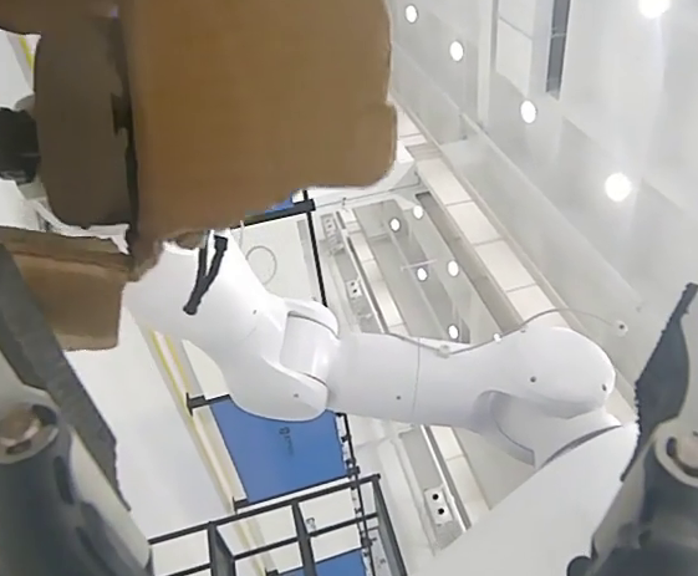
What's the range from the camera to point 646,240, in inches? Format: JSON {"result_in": 199.9}
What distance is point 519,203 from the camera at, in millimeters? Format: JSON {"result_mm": 6426}
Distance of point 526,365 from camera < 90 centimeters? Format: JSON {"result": true}
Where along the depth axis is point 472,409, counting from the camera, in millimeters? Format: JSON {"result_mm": 584}
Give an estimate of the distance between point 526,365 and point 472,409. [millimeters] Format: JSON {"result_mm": 69}
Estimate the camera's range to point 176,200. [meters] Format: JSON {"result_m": 0.117}
